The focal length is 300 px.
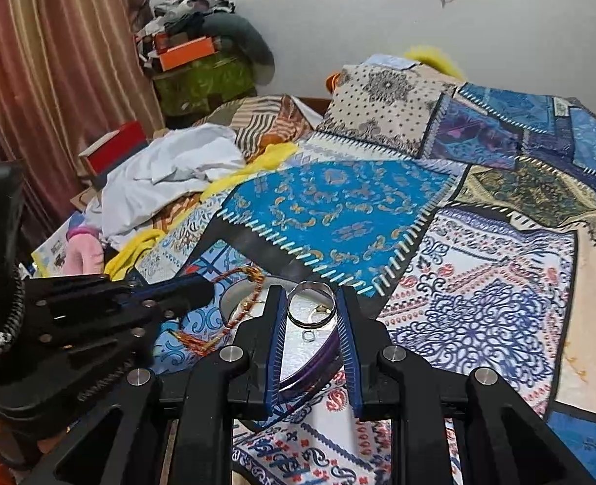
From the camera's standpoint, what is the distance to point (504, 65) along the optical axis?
93.5 centimetres

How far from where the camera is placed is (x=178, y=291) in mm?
171

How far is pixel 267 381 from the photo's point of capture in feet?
0.248

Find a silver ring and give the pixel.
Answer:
(309, 305)

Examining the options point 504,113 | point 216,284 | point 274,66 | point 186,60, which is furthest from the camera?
point 274,66

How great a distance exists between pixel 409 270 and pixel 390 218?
2.66 inches

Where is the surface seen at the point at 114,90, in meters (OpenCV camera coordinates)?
(-1.082, -0.861, 1.362)

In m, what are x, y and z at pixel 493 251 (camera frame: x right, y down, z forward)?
(0.192, 0.012, 0.254)

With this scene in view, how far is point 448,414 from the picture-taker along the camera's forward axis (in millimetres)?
65

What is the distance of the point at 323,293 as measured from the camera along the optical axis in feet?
0.788

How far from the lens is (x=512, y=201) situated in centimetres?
31.8

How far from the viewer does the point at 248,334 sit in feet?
0.309

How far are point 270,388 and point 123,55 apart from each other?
1951 millimetres

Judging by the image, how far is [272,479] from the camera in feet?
0.412

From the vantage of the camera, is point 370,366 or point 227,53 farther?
point 227,53

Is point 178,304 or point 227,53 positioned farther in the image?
point 227,53

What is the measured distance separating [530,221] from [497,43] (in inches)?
46.91

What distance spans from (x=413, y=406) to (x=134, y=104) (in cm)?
193.4
